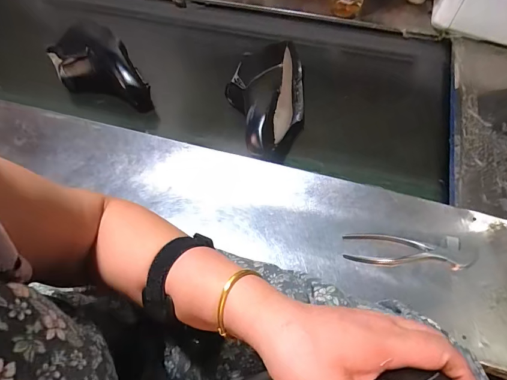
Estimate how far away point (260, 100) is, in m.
0.608
